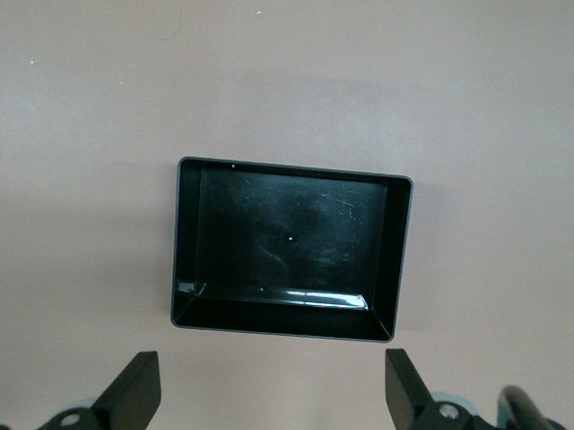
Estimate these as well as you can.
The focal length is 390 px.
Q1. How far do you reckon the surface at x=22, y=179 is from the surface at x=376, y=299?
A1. 61 cm

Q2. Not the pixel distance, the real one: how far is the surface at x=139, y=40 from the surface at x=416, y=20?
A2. 43 cm

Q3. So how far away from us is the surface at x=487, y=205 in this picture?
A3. 62 cm

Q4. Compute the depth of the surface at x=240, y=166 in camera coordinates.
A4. 59 cm

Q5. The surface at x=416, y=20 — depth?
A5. 59 cm

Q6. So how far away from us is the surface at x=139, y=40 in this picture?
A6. 60 cm

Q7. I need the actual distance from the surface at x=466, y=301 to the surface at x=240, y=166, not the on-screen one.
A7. 44 cm

